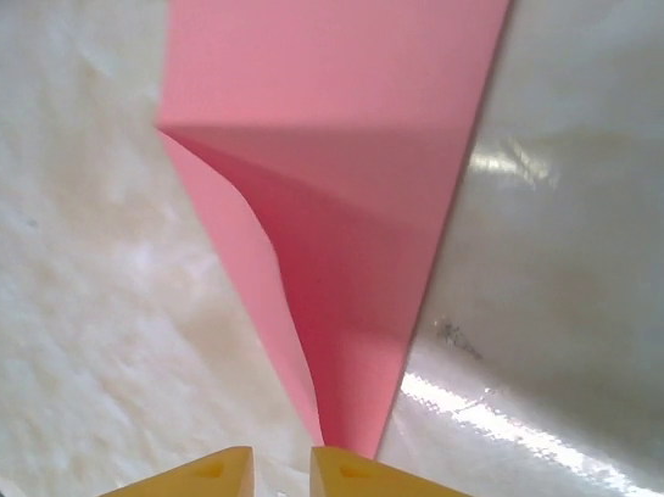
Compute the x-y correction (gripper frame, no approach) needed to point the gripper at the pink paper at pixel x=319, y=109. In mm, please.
right: 9 millimetres; up: 61 millimetres
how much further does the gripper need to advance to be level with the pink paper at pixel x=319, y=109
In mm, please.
56 millimetres
